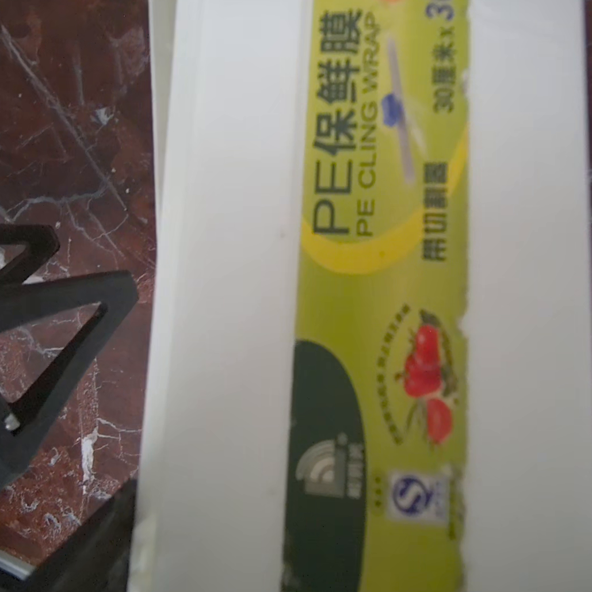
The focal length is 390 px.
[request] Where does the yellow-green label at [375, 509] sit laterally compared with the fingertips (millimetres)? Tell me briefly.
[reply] 4 mm right or so.
